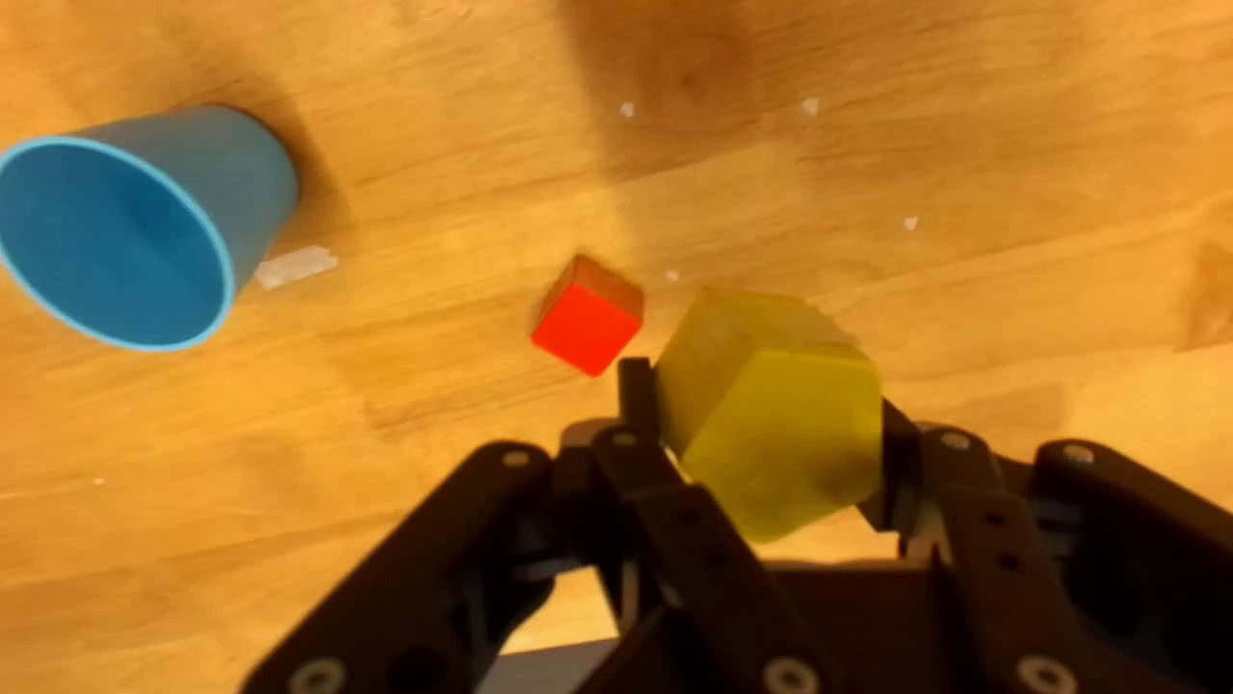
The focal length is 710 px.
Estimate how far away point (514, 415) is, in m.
0.377
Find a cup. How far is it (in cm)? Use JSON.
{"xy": [211, 173], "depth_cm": 25.1}
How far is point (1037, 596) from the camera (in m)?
0.083
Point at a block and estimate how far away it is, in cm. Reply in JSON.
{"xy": [789, 433], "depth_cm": 13.1}
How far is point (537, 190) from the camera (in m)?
0.307
